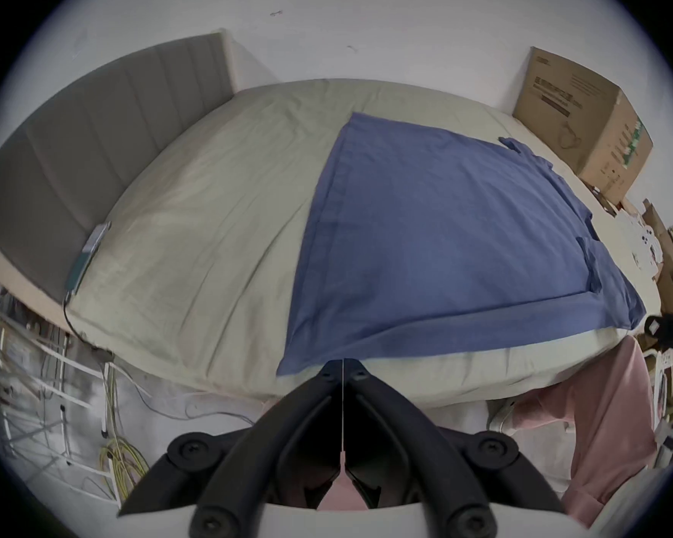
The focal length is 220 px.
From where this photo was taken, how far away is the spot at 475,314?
172 mm

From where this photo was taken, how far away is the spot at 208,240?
224 mm

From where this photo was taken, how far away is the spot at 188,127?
515 mm

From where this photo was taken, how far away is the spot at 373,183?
273 mm

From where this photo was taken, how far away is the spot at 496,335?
161 mm

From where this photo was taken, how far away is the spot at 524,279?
194 mm

